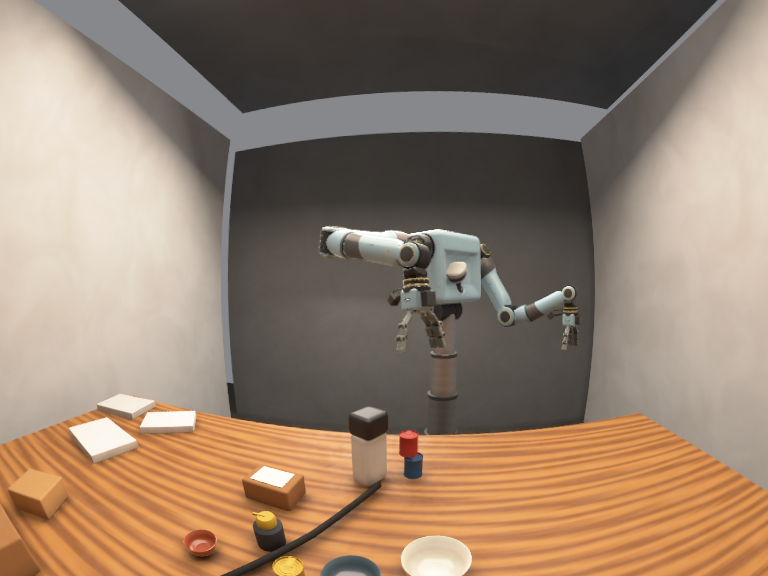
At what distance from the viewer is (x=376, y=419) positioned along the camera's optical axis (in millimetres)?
713

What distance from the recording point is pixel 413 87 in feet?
8.398

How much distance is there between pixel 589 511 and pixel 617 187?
2292mm

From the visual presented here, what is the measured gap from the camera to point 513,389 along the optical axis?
8.173 ft

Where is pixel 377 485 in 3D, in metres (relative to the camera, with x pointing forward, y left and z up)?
(0.678, 0.016, -0.482)

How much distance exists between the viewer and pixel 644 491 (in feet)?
1.601

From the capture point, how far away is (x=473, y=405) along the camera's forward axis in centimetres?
252.8

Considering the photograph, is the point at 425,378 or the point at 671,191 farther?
the point at 425,378

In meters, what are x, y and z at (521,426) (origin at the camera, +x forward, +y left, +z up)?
(2.483, -1.223, -1.232)

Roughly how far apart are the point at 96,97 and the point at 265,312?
216.9 cm

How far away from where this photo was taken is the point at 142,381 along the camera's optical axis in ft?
4.950

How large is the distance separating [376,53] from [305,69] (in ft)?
2.050

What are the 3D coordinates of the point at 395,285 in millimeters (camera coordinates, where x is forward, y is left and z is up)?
(2586, -93, 20)

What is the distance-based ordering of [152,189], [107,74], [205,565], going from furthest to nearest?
[152,189], [107,74], [205,565]

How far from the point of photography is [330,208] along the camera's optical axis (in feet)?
8.647

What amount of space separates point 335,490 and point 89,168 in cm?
184.7

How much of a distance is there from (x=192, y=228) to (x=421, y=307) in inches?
81.58

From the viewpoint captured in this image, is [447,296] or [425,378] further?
[425,378]

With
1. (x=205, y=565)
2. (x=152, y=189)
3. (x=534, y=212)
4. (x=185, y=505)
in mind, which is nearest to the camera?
(x=205, y=565)

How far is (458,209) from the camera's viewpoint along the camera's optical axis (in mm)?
2527

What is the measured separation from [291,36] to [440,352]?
7.724 feet

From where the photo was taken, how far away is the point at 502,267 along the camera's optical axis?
2.495 metres

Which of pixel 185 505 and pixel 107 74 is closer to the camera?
pixel 185 505
